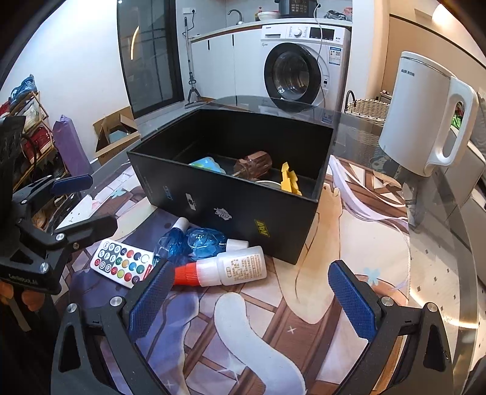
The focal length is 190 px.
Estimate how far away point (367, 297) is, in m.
0.067
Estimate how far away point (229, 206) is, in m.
0.132
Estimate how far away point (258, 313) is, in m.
0.123
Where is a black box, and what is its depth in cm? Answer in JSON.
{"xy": [274, 220], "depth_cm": 12.0}
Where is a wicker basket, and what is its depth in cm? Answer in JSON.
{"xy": [372, 110], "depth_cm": 73.8}
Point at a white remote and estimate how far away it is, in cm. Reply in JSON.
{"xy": [127, 265], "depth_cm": 14.0}
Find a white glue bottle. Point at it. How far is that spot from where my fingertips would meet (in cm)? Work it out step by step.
Where the fingertips would meet: at (253, 261), depth ≈ 12.9 cm
White glue bottle: at (238, 266), depth ≈ 12.9 cm
Forward = object depth − fingertip depth = 12.9 − 12.9 = 0.0 cm
Right of the fingertips ≈ -1.0 cm
Down from the fingertips ≈ 0.4 cm
Distance = √(forward² + right² + down²) = √(0.0² + (-1.0)² + 0.4²) = 1.1 cm
